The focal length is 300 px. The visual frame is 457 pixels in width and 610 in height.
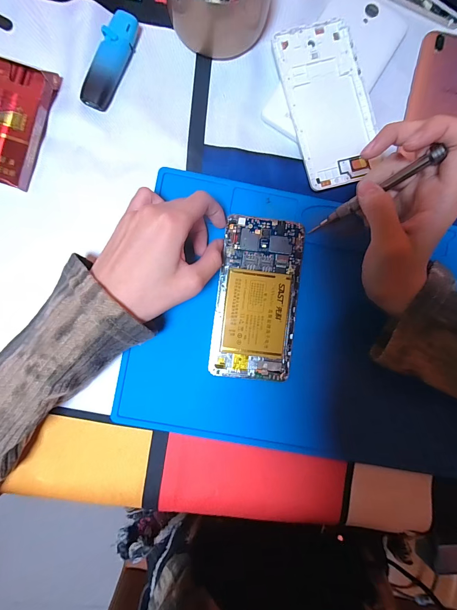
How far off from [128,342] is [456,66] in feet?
1.247

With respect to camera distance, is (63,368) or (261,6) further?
(261,6)

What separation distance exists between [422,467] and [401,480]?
0.023 m

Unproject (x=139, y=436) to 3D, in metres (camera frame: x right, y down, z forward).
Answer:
(-0.078, 0.115, 0.263)

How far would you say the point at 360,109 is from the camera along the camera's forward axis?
0.263 m

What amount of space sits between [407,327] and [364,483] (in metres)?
0.158

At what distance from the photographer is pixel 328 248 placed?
0.874ft

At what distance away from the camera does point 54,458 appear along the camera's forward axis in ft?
0.861

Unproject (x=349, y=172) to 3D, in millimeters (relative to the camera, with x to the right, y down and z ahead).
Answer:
(107, -118, 262)

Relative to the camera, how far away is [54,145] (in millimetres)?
262

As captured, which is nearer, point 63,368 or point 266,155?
point 63,368

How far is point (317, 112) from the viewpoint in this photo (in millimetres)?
262

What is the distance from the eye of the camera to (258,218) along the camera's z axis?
0.259 m

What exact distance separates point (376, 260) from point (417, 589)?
0.708 metres

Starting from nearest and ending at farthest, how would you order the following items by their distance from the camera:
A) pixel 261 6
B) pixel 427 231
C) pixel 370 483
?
pixel 427 231
pixel 261 6
pixel 370 483

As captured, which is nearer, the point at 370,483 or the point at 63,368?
the point at 63,368

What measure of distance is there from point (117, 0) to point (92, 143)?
0.129 meters

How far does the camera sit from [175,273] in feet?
0.695

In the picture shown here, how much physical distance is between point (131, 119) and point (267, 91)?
0.413 ft

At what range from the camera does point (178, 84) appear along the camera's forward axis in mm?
267

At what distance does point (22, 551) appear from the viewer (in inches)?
34.68

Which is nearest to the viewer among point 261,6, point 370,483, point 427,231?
point 427,231

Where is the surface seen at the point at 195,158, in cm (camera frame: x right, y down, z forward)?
(-3.0, -13.3, 26.7)
